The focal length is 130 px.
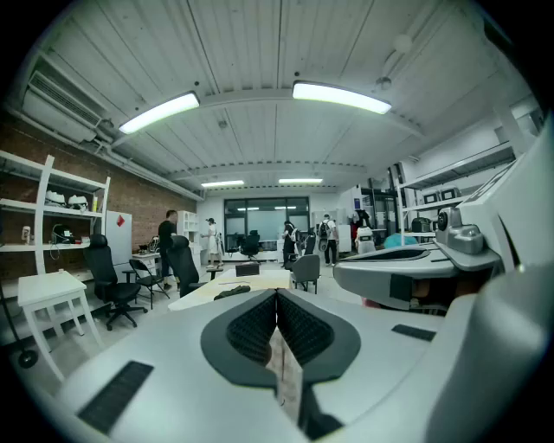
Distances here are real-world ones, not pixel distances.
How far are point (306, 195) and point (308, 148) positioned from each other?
2.799 metres

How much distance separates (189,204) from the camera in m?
4.586

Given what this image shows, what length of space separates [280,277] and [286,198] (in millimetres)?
4597

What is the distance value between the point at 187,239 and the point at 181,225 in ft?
9.725

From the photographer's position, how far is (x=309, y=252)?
2575 mm

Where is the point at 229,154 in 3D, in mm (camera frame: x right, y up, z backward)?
(-1100, 1618, -2763)

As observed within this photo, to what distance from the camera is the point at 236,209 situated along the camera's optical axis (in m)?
5.241

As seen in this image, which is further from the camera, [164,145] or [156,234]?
[156,234]

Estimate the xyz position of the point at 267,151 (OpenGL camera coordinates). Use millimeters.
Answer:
(-204, 1636, -2765)

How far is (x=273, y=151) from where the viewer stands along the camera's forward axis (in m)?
2.789

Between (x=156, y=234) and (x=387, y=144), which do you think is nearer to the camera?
(x=387, y=144)

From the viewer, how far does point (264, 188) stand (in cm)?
522.4

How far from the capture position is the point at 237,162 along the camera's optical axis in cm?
315.6

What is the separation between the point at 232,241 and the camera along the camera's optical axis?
515.6 cm

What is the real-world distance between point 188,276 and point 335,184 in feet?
18.091

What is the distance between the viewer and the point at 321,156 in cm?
294.1

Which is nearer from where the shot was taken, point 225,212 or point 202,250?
point 202,250
